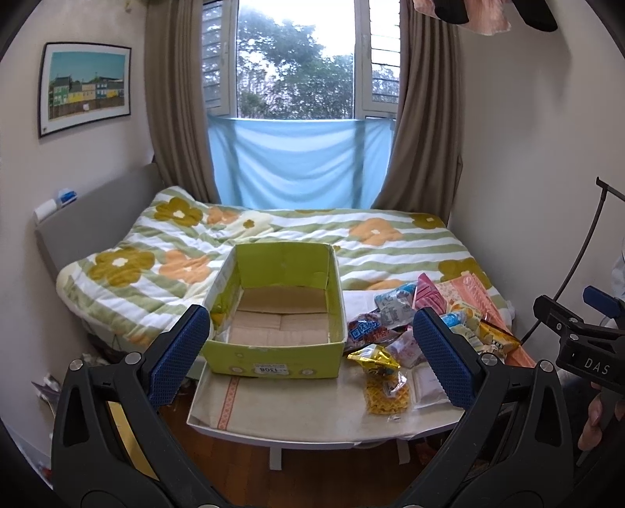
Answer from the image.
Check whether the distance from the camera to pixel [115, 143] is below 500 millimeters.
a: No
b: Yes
a
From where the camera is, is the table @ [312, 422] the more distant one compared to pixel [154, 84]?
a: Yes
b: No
b
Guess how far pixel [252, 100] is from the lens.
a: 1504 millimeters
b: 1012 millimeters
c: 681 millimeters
a
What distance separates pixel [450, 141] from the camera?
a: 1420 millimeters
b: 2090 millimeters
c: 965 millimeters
a
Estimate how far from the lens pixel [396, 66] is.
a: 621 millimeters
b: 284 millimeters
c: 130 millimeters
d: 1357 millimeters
d
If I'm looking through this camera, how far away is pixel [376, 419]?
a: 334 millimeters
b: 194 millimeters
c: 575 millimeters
a
